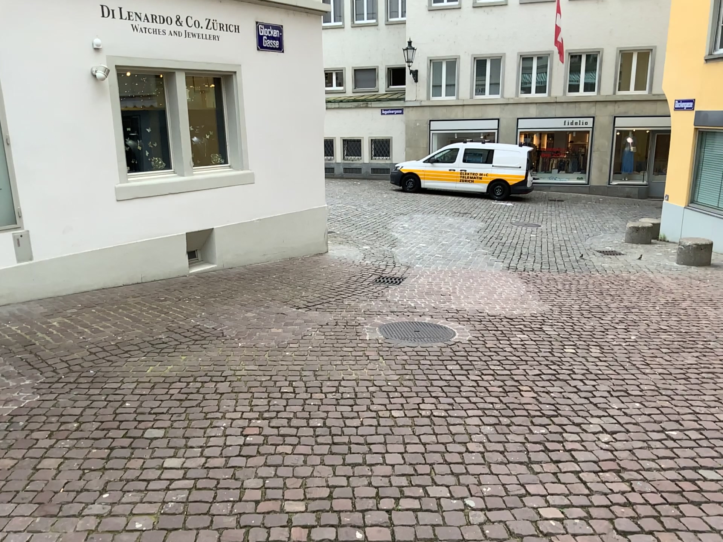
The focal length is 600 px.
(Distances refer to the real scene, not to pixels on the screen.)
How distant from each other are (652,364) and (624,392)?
732 mm

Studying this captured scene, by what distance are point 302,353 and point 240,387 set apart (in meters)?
0.84

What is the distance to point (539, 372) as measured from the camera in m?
4.45

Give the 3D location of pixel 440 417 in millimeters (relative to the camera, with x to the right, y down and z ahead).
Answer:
(516, 889, 3643)

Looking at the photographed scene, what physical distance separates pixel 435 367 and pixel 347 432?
1311mm

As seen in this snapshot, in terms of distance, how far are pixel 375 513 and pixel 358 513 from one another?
75mm

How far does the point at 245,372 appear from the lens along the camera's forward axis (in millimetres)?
4375

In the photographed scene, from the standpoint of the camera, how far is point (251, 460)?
310 centimetres

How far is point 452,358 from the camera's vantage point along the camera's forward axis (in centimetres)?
476

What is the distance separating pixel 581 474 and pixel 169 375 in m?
2.78

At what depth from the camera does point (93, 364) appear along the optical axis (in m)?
4.48

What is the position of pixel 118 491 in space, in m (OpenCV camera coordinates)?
(-1.09, 1.01, 2.77)

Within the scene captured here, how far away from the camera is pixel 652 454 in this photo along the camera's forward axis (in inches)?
127

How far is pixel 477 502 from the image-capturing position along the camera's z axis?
2.74m

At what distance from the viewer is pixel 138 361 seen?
457 cm

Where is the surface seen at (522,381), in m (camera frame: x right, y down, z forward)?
(1.19, 0.78, 4.28)

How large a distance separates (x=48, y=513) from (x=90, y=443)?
0.68 meters

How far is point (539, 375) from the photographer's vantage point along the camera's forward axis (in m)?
4.39
